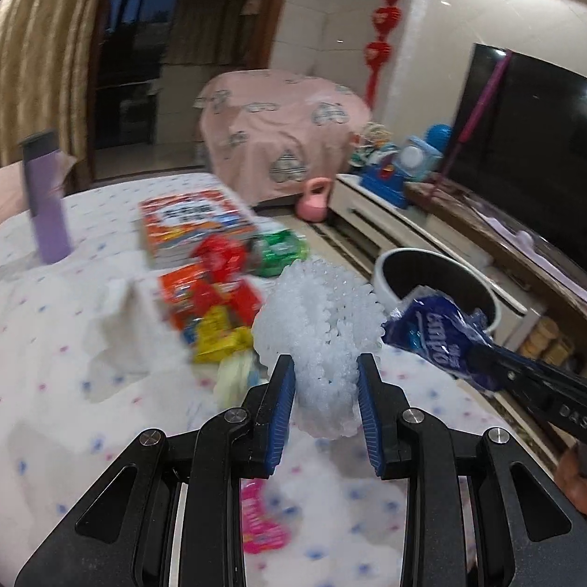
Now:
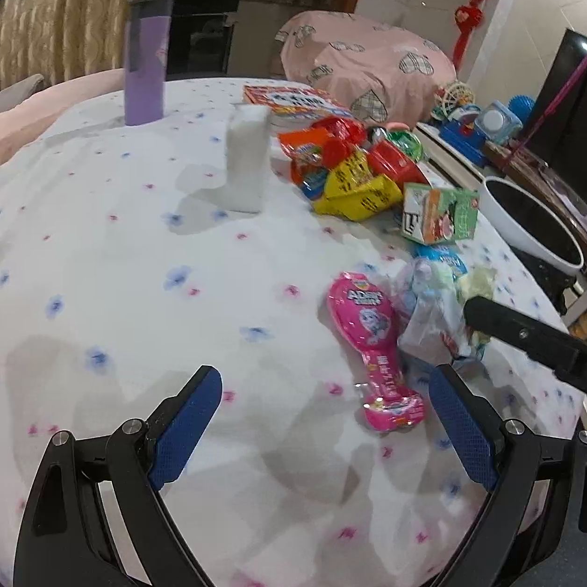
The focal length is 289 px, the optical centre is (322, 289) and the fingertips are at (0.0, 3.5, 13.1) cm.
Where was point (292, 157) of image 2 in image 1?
[171, 303]
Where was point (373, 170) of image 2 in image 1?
[235, 316]
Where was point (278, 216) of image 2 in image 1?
[163, 374]
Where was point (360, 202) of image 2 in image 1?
[223, 352]
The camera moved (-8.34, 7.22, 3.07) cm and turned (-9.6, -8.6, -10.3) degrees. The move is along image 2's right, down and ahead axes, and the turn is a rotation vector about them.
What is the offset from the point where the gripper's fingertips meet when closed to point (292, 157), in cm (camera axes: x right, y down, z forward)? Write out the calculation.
Match in image 1: (171, 303)
Lens distortion: too large to triangulate
Estimated depth: about 25.7 cm
Right of the camera: about -2.9 cm
Down from the camera: about -12.6 cm
From the fingertips = (right, down, depth) - fingertips = (-2.9, -12.6, 25.7) - (0.0, 3.5, 13.1) = (-2.9, -16.1, 12.6) cm
Is that point where the fingertips would close? no
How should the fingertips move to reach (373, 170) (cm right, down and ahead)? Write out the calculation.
Match in image 1: (235, 316)
Lens distortion: too large to triangulate
Estimated depth: about 23.3 cm
Right of the camera: about 4.4 cm
Down from the camera: about -10.2 cm
From the fingertips = (right, down, depth) - fingertips = (4.4, -10.2, 23.3) - (0.0, 3.5, 13.1) = (4.4, -13.7, 10.2) cm
Is that point where the fingertips would close? no
